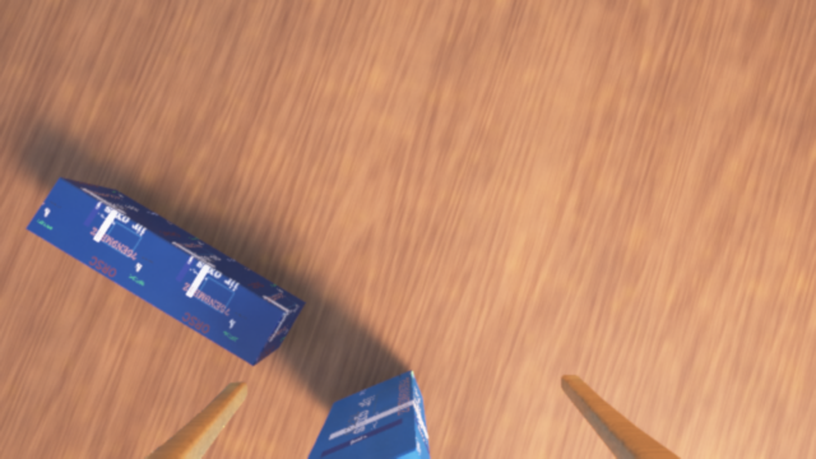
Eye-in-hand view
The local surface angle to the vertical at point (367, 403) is 0°.
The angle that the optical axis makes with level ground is 86°.
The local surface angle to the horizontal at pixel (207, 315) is 0°.
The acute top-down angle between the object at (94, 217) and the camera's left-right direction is 30°.
